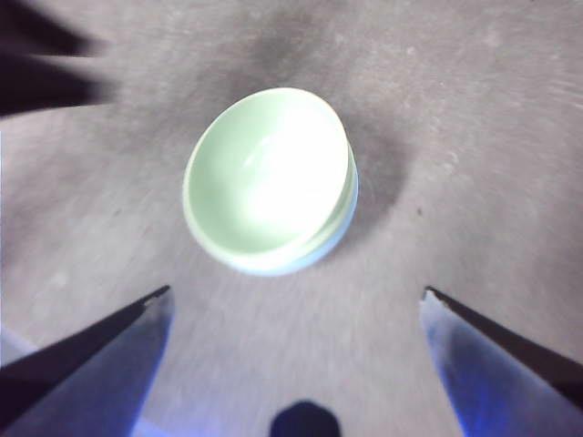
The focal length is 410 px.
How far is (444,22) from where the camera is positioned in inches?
15.99

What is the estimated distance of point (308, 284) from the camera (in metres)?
0.355

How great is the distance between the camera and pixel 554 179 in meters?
0.330

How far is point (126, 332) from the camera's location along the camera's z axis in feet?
0.267

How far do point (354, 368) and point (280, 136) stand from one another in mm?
204

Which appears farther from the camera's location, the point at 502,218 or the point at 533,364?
the point at 502,218

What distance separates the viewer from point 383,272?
34.3 centimetres

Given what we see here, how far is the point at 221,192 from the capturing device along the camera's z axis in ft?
1.180

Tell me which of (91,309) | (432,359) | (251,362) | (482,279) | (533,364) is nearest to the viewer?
(533,364)

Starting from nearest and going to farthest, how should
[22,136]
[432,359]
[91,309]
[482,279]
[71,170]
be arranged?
1. [432,359]
2. [482,279]
3. [91,309]
4. [71,170]
5. [22,136]

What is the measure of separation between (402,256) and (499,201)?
90 mm

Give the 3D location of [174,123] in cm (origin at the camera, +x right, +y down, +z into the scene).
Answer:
(-13.4, -10.2, 44.5)

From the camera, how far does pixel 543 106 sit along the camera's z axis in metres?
0.352

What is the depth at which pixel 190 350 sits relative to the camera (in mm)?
98

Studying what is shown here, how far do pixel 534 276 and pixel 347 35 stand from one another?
11.48 inches

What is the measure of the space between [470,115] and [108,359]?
36.4 cm

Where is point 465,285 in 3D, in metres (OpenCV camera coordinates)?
(0.131, 0.054, 0.324)

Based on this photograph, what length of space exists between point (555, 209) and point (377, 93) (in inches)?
7.28

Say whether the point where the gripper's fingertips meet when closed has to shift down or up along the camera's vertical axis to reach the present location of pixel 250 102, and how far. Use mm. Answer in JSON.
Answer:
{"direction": "up", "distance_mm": 125}

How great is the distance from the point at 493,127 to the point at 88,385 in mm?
371

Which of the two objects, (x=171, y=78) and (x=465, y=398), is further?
(x=171, y=78)

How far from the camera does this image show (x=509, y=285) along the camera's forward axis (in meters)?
0.316

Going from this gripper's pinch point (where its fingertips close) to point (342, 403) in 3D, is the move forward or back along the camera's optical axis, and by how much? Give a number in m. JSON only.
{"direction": "forward", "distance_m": 0.196}

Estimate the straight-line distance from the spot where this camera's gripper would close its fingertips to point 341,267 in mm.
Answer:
233

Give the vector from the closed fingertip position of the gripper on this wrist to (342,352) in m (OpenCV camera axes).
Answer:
(0.035, 0.080, 0.208)

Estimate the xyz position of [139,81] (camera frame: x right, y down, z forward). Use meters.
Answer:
(-0.184, -0.157, 0.478)
